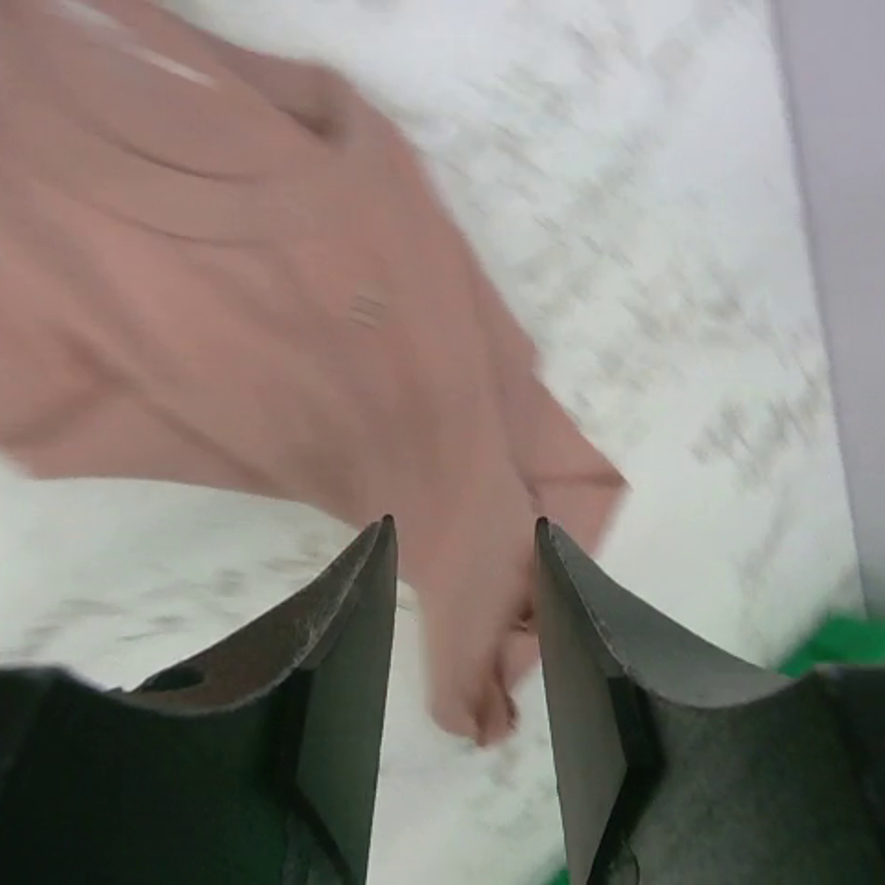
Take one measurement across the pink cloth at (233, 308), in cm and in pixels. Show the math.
Real span ≈ 19.5 cm
Edges: (129, 477), (362, 101)
Apparent span = √((362 − 129)² + (477 − 101)²) = 442 px
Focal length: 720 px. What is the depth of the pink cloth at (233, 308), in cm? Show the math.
Depth = focal length × real span ÷ apparent span = 720 × 19.5 ÷ 442 = 31.8 cm
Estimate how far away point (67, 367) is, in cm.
28.5
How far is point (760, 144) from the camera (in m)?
0.45
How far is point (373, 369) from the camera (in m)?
0.35
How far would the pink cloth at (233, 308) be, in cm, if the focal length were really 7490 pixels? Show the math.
Depth = focal length × real span ÷ apparent span = 7490 × 19.5 ÷ 442 = 330.4 cm
